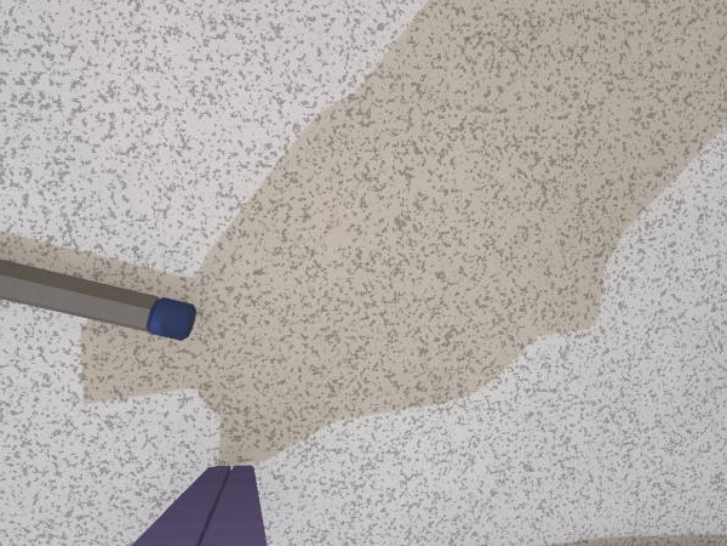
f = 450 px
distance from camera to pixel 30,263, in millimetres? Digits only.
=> 108
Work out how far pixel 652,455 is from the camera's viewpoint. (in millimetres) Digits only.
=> 138
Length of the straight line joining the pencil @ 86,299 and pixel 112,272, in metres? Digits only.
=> 0.010
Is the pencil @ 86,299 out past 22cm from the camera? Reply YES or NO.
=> NO.
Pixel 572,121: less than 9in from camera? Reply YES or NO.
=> YES.
